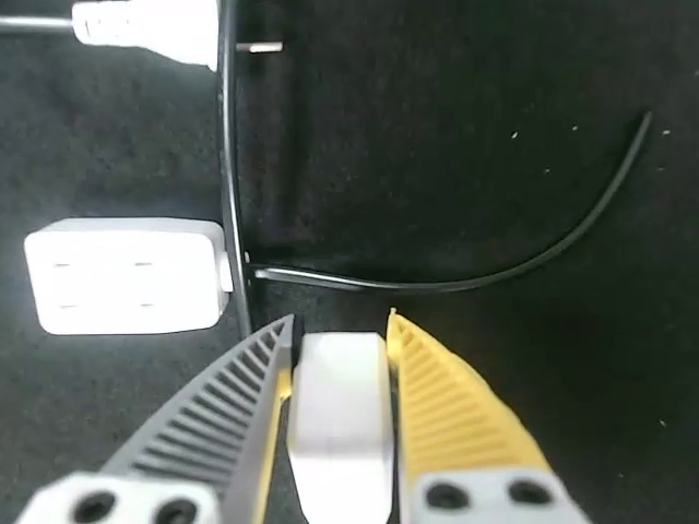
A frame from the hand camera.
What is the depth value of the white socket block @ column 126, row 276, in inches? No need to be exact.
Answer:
5 in
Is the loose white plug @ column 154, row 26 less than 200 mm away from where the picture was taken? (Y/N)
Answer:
Y
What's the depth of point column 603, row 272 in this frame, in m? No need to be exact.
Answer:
0.15 m
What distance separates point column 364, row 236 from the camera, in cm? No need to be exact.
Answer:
15 cm
